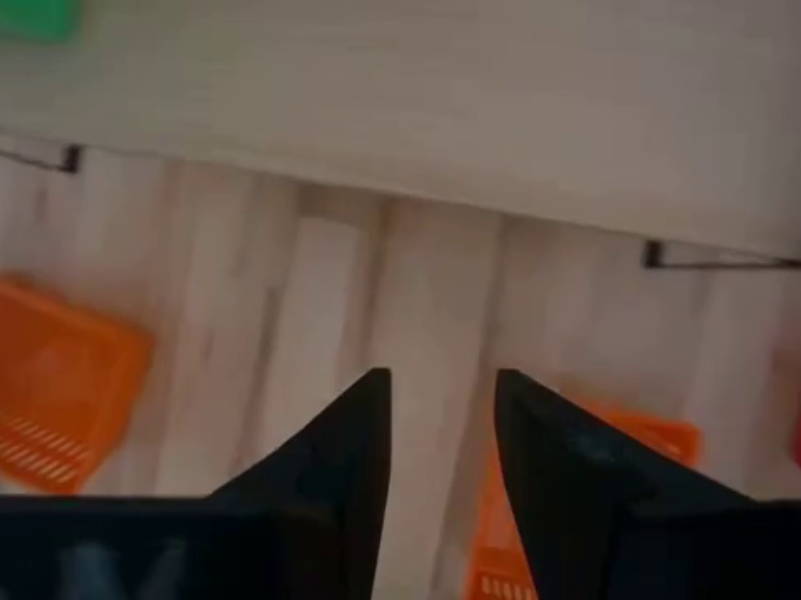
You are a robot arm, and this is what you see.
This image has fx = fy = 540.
In a selfie-style mirrored version of this photo, is the small green basket located at (25,24) on the right side?
Answer:
Yes
Which side edge of the frame is the orange basket located at (7,380) closest to: right or left?
Answer:
Left
